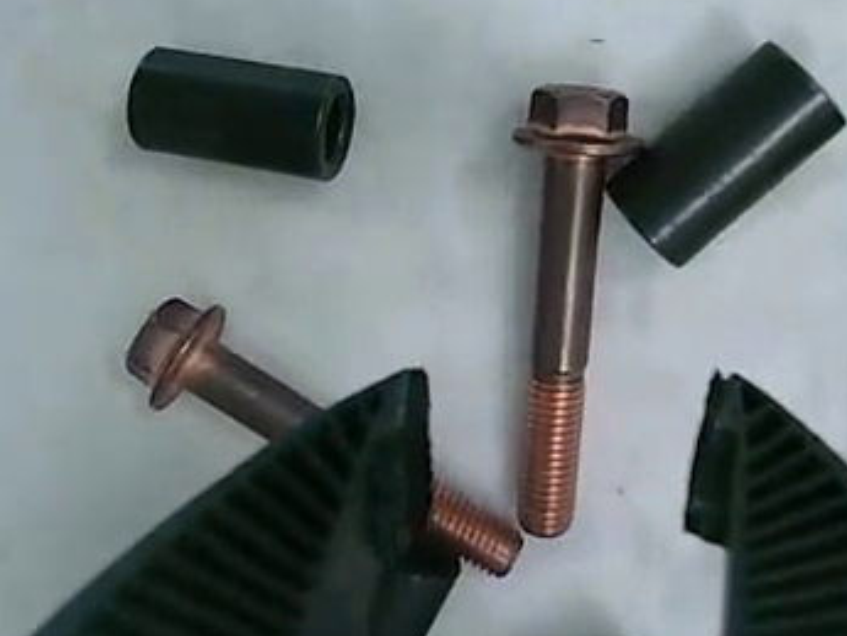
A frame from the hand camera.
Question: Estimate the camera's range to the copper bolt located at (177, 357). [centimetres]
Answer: ~19.1 centimetres

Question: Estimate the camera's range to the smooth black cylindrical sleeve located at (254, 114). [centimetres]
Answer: ~17.5 centimetres

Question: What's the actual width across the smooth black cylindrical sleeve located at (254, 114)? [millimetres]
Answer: ~16 millimetres

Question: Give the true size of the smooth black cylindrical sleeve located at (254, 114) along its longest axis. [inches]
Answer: ~1.4 inches

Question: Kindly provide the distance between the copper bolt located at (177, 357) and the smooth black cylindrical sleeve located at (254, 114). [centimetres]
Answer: ~4.6 centimetres

